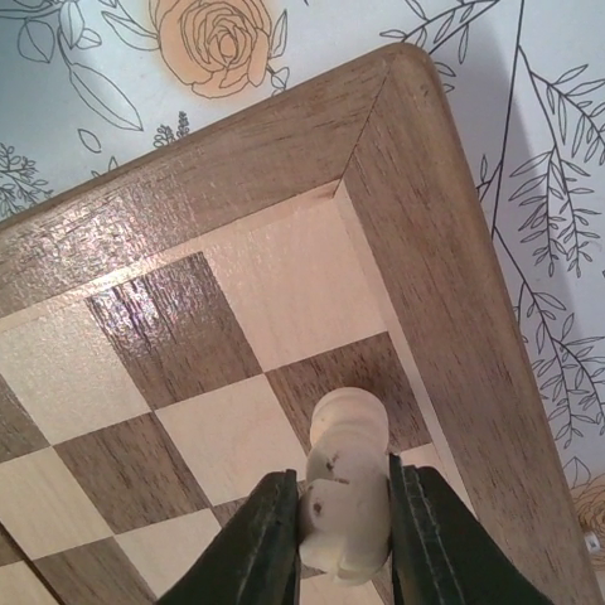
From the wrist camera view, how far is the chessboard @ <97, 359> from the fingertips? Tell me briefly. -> The distance from the fingertips to the chessboard @ <97, 359> is 6.9 cm.
